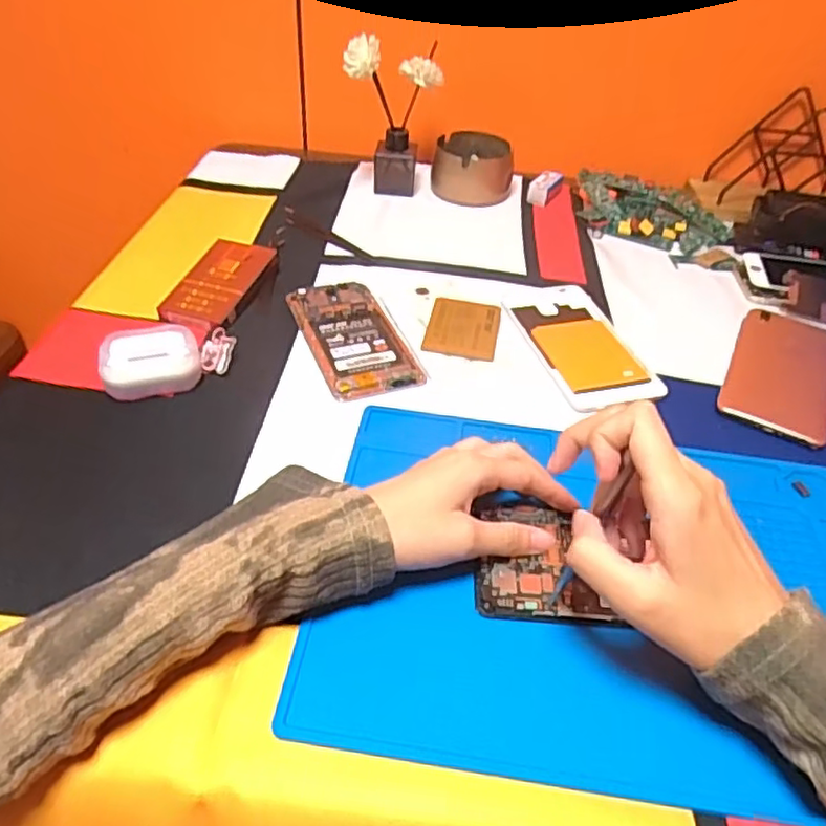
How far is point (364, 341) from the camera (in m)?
0.527
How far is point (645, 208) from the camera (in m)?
0.690
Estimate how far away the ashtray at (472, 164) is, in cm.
74.1
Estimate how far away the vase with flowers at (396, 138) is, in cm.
68.6
